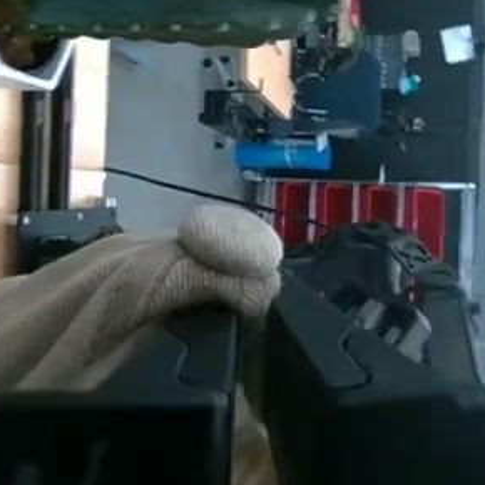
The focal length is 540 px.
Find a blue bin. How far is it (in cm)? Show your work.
Location: (293, 156)
Opposite edges: (236, 156), (330, 156)
Span in the image = 330 − 236 = 94 px
Physical span ≈ 72.5 cm
Distance = focal length × physical span / span in the image = 540 × 72.5 / 94 = 416.5 cm
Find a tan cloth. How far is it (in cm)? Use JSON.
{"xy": [40, 331], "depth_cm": 10.4}
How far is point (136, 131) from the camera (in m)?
2.804
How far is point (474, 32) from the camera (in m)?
4.326
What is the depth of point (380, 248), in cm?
53.0
